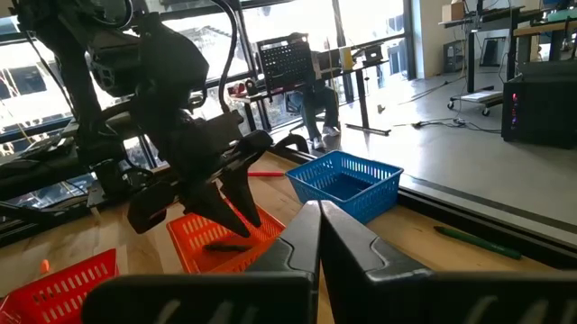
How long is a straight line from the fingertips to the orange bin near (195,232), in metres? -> Looks like 0.351 metres.
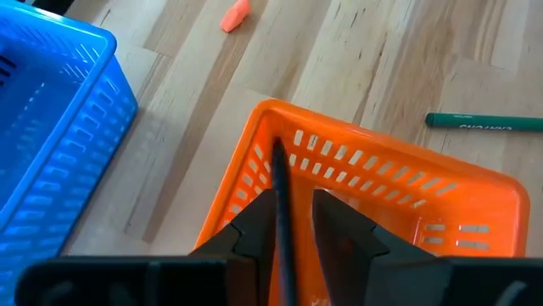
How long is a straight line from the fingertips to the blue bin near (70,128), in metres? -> Looks like 0.110 metres.
